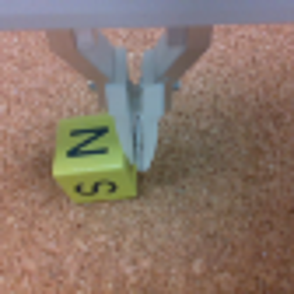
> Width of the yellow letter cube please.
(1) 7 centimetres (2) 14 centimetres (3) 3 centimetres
3
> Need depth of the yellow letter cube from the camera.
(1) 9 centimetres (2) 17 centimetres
2
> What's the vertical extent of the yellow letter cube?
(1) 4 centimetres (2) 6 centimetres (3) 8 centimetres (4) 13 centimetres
1
